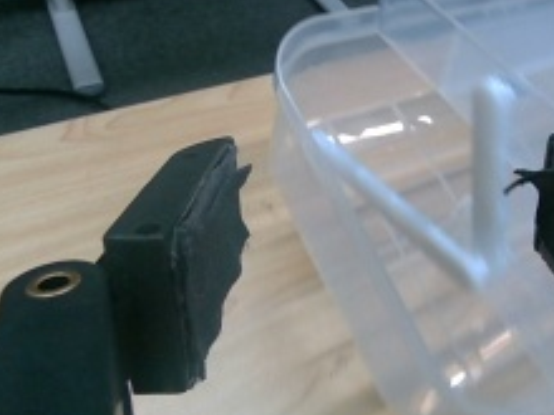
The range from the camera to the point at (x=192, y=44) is 5 ft.
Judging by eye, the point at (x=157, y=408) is 1 ft from the camera.
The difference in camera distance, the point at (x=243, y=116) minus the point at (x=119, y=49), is -4 ft.
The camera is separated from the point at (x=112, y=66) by 5 ft.
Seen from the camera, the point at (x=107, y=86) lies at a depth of 5 ft.
